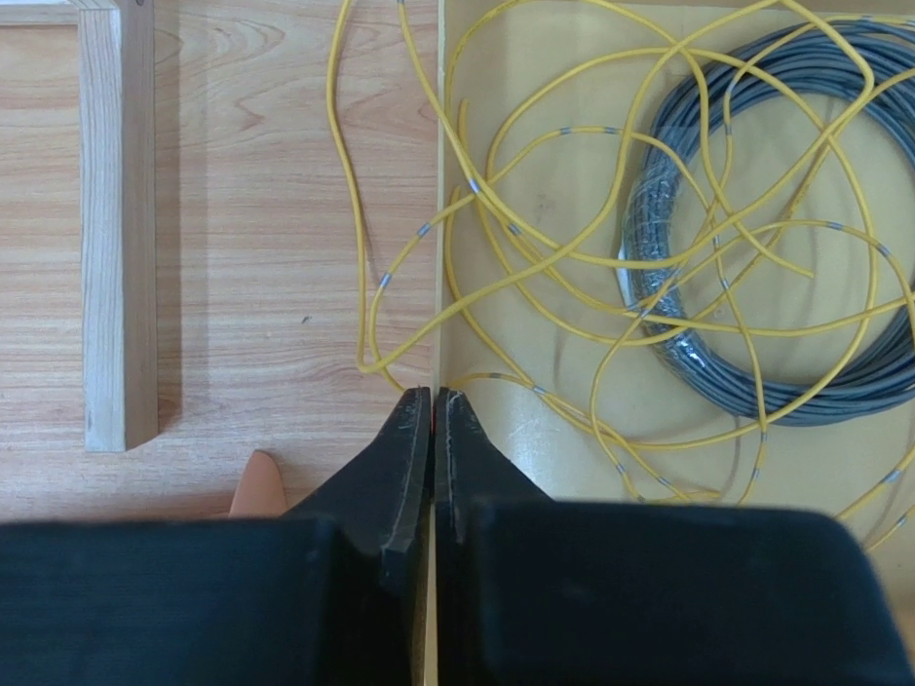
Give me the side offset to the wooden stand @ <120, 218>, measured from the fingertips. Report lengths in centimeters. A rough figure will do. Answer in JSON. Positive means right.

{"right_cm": -9}

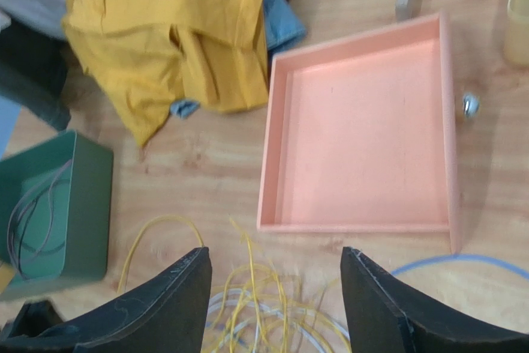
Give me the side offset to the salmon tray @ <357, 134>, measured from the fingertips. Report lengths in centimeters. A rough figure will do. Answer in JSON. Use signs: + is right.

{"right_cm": 8}

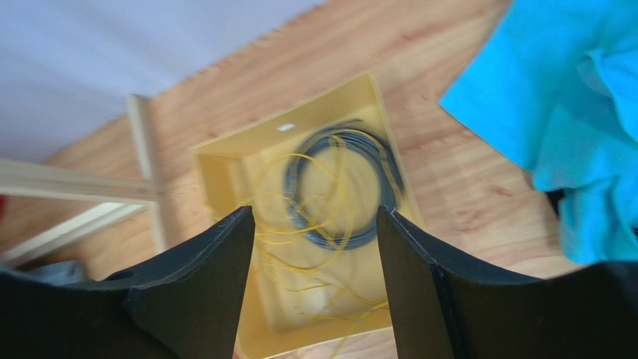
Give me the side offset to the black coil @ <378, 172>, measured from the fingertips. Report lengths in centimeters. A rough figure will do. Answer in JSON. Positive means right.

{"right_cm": 6}

